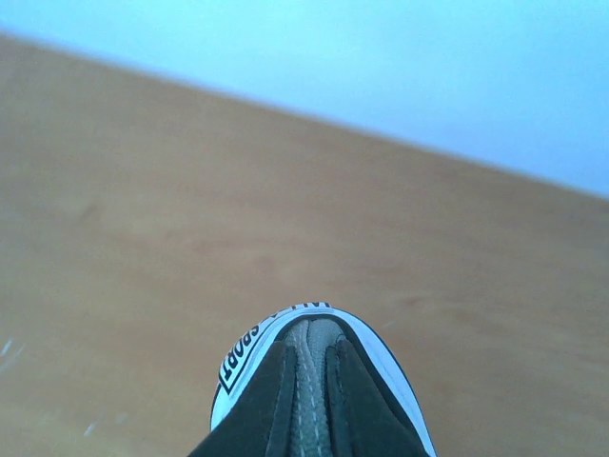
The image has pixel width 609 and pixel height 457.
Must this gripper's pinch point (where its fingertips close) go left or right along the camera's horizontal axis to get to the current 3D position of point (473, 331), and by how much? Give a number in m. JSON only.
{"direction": "right", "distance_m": 0.158}

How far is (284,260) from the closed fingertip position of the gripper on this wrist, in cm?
27.1

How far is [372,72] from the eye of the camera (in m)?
0.384

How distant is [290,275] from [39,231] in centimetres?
25.0

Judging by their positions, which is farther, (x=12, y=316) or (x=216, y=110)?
(x=216, y=110)

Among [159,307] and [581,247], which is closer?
[159,307]

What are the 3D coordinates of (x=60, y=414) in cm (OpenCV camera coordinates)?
(-19.9, 15.2, 30.0)

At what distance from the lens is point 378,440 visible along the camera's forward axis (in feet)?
0.167

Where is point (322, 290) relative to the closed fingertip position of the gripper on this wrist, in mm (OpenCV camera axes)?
(15, 26, 260)

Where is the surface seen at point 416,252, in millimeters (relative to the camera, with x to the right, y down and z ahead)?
(113, 25, 378)

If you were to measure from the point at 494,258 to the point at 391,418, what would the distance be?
0.373 metres

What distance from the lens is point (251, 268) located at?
0.360m

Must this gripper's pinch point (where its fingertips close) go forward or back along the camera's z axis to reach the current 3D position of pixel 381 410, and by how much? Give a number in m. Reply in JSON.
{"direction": "back", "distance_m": 0.037}

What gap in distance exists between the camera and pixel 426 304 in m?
0.357

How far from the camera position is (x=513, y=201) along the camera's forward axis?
41.1 centimetres

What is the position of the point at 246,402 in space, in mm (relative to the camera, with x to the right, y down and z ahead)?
(-10, 29, 61)

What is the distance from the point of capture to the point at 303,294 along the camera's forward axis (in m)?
0.353

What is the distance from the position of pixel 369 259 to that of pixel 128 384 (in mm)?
243

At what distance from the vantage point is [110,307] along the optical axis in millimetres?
337

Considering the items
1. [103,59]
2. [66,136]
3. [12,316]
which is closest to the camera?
[12,316]

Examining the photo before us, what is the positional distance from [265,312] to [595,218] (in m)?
0.376

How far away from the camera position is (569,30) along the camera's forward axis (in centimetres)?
28.8

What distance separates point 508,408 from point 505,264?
0.448ft

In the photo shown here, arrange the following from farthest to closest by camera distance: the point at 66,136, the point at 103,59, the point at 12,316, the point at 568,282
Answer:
1. the point at 103,59
2. the point at 66,136
3. the point at 568,282
4. the point at 12,316

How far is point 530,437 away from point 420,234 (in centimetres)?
20.0

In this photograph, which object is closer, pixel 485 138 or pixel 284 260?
pixel 284 260

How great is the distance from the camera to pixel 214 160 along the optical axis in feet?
1.334
